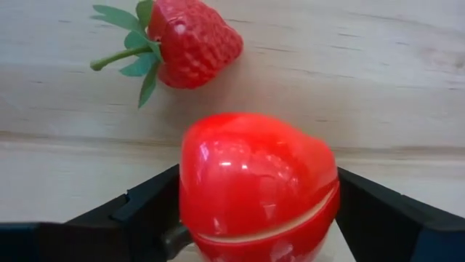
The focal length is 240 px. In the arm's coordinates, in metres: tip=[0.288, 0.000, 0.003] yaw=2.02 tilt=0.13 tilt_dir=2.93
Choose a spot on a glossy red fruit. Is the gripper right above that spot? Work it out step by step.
Glossy red fruit: pixel (259, 196)
Going straight down, the gripper lands at: (256, 174)
Gap right in the image ≈ -0.006 m
Gap up in the image ≈ 0.012 m (as if seen from straight overhead; perspective puts the point's pixel below the landing spot)
Image right, in the arm's axes = (cos(yaw), sin(yaw)) = (cos(2.02), sin(2.02)) = (-0.434, 0.901)
Image up, in the arm's axes = (-sin(yaw), cos(yaw)) = (-0.901, -0.434)
Move = gap right × image right + gap up × image up = -0.006 × (-0.434, 0.901) + 0.012 × (-0.901, -0.434) = (-0.008, -0.011) m
New position = tip + move = (0.288, 0.000) + (-0.008, -0.011) = (0.280, -0.011) m
Length of the move = √((-0.008)² + (-0.011)²) = 0.014 m
Lined up (within 0.02 m)? 0.014 < 0.02, so yes
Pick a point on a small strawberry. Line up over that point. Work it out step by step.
Small strawberry: pixel (187, 46)
Going straight down, the gripper lands at: (256, 174)
Gap right in the image ≈ -0.026 m
Gap up in the image ≈ 0.055 m
Image right, in the arm's axes = (cos(yaw), sin(yaw)) = (cos(2.02), sin(2.02)) = (-0.434, 0.901)
Image up, in the arm's axes = (-sin(yaw), cos(yaw)) = (-0.901, -0.434)
Move = gap right × image right + gap up × image up = -0.026 × (-0.434, 0.901) + 0.055 × (-0.901, -0.434) = (-0.038, -0.047) m
New position = tip + move = (0.288, 0.000) + (-0.038, -0.047) = (0.250, -0.047) m
Length of the move = √((-0.038)² + (-0.047)²) = 0.060 m
Lined up before moving (within 0.02 m)? 0.060 ≥ 0.02, so no
